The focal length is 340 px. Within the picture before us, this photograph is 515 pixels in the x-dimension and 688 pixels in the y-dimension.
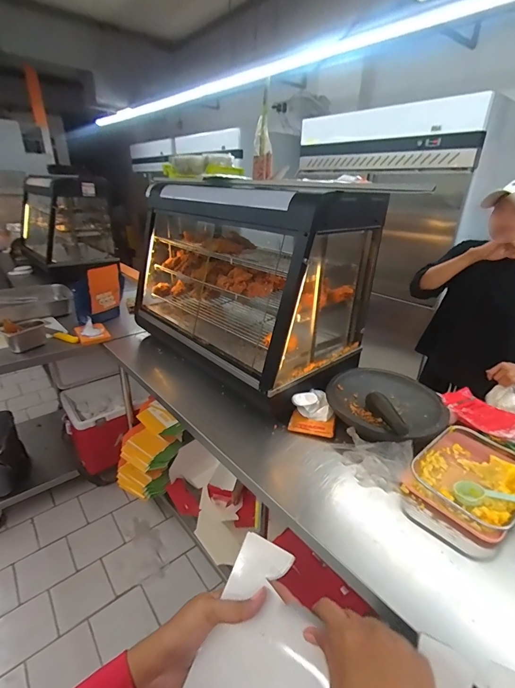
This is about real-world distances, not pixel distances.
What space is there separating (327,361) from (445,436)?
15.07 inches

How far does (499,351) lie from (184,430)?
120.0 centimetres

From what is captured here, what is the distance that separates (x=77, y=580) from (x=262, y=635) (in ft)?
4.456

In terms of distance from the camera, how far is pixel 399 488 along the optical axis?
799 millimetres

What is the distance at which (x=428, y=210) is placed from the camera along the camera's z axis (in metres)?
1.980

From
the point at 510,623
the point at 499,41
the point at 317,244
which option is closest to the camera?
the point at 510,623

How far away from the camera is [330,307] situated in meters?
1.048

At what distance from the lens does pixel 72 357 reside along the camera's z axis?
4.608ft

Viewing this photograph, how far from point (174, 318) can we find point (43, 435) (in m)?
1.016

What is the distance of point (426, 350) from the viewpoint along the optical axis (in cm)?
133.4

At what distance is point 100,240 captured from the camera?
7.637 ft

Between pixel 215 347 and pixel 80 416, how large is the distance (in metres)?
0.828

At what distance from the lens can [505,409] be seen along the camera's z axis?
1.015 metres

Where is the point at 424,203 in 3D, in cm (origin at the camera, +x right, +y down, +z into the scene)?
(96.4, -81.1, 195.6)

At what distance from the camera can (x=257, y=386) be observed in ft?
3.191

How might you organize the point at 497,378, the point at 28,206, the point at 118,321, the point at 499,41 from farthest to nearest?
the point at 28,206, the point at 499,41, the point at 118,321, the point at 497,378

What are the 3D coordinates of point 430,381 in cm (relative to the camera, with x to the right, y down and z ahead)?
(66.7, 14.3, 130.2)

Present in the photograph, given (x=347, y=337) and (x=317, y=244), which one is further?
(x=347, y=337)

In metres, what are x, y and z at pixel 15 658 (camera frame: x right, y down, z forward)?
(-0.781, 1.013, 1.090)

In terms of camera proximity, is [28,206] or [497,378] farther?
[28,206]

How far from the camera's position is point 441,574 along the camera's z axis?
0.626 m

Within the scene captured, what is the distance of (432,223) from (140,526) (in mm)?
2245

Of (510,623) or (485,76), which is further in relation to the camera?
(485,76)
